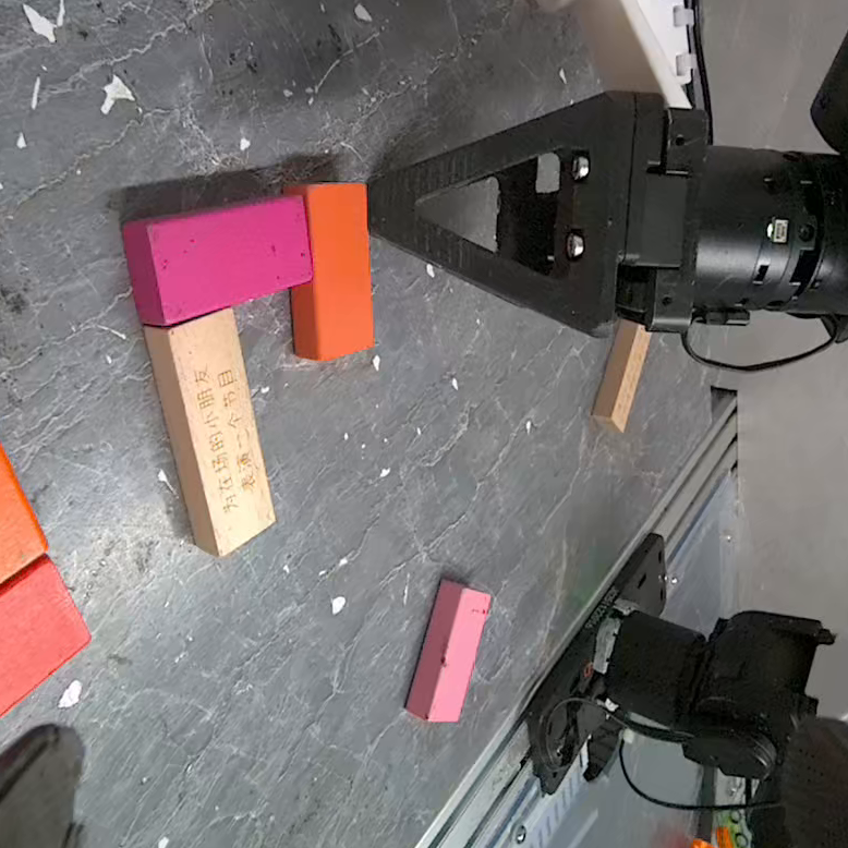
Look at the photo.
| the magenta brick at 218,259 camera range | 22 centimetres. |
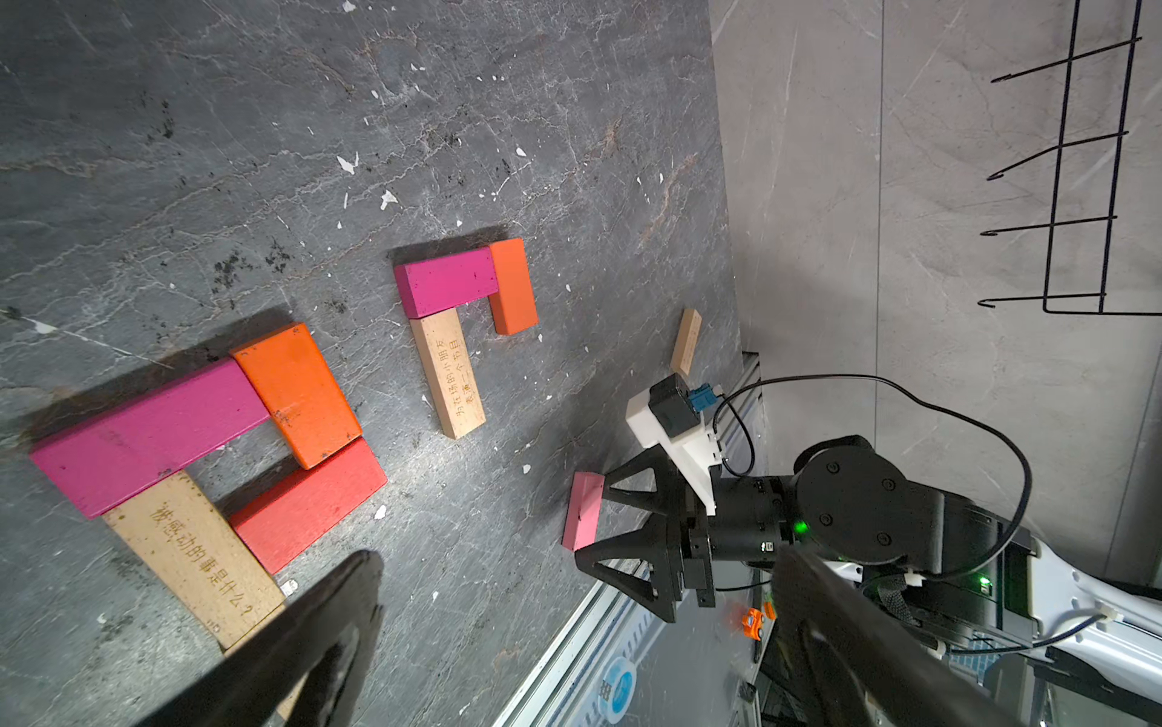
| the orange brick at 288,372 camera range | 18 centimetres. |
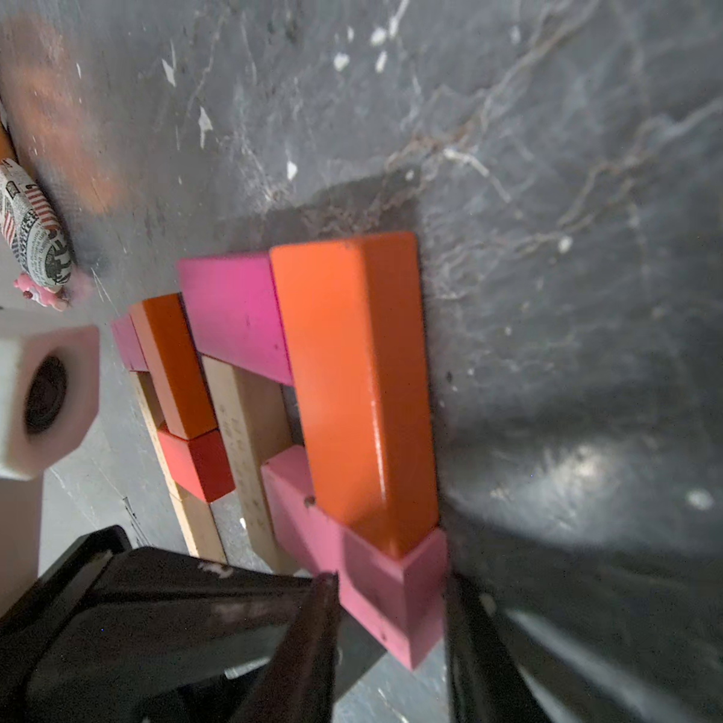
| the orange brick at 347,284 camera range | 7 centimetres. |
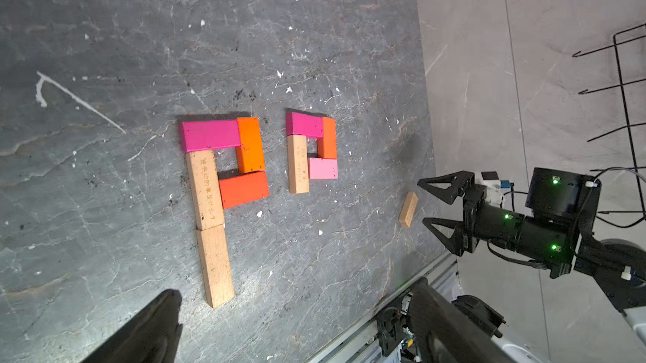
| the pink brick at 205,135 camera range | 26 centimetres. |
